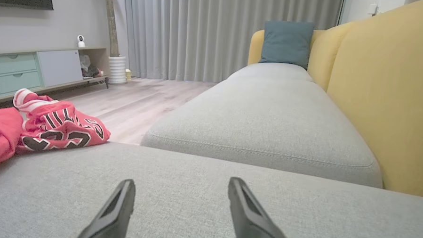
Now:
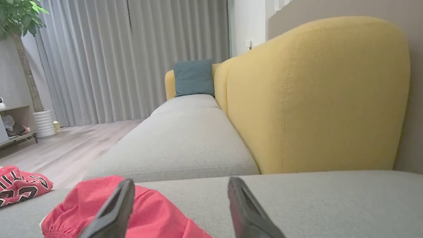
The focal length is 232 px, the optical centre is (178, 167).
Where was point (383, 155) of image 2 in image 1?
out of view
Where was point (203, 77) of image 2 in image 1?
[299, 44]
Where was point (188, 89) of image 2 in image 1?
[276, 56]
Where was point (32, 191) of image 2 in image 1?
[83, 138]
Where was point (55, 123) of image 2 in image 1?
[127, 71]
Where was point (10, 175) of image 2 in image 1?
[62, 112]
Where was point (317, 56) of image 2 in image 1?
out of view
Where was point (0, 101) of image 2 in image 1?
[80, 39]
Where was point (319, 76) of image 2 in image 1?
out of view
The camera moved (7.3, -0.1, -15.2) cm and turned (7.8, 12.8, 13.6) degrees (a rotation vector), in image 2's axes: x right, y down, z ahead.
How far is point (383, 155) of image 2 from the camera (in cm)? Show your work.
In image 1: out of view, so can't triangulate
Estimated depth ≈ 54.8 cm
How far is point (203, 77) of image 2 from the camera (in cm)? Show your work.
In image 1: (299, 44)
Lens distortion: small
Without the rotation = (299, 44) rotated by (-7.8, -12.8, -13.6) degrees = (210, 73)
Shift in x = 210 − 203 = 7 px, too small to triangulate
Estimated depth ≈ 269.7 cm
